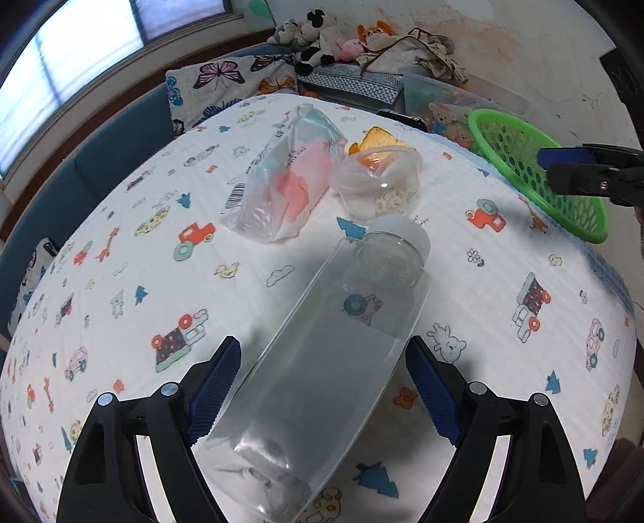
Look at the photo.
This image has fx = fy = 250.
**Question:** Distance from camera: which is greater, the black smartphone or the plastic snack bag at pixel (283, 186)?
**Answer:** The black smartphone sits farther back.

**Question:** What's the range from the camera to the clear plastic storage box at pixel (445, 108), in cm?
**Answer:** The camera is 56.9cm from the clear plastic storage box at pixel (445, 108).

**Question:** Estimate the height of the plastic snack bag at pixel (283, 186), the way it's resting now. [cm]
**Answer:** I'd say 4.8cm.

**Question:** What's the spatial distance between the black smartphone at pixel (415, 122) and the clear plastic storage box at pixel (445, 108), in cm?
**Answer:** ~12.6cm

